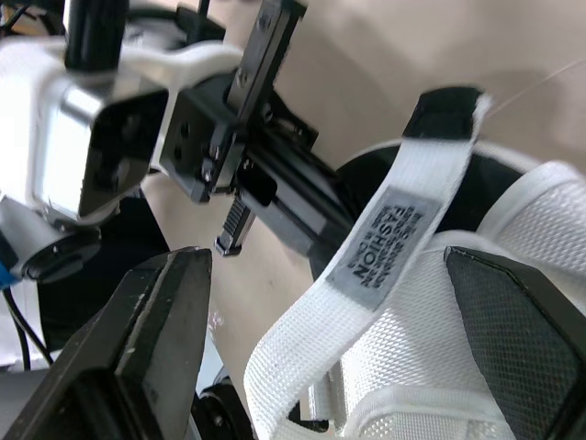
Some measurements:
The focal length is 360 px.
d(pixel (76, 207), the grey label at (385, 242)): 0.089 meters
depth reading for the grey label at (385, 242): 0.098 meters
pixel (248, 201) z-depth: 0.145 meters
closer to camera (pixel (322, 42) vs pixel (513, 166)): pixel (513, 166)
distance camera to pixel (217, 138): 0.126 meters
camera-to-pixel (76, 207) distance: 0.104 meters
pixel (73, 73) distance from lens: 0.095 meters
pixel (571, 95) distance to camera: 0.115 meters
